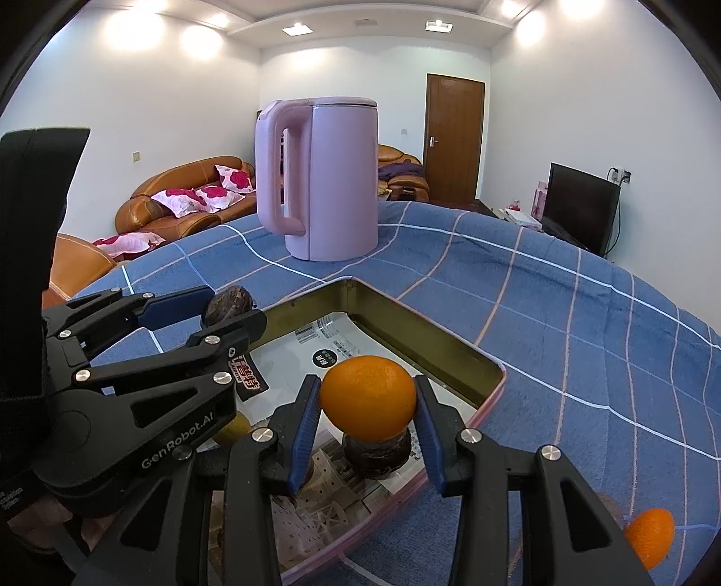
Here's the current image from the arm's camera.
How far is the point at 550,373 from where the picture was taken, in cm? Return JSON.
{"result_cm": 19.4}
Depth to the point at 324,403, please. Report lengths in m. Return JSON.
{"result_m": 0.105}
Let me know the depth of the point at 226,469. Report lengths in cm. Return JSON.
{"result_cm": 6.2}
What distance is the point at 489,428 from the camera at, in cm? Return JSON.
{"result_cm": 15.8}
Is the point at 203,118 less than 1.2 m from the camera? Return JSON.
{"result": false}
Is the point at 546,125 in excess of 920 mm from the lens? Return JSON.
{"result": true}
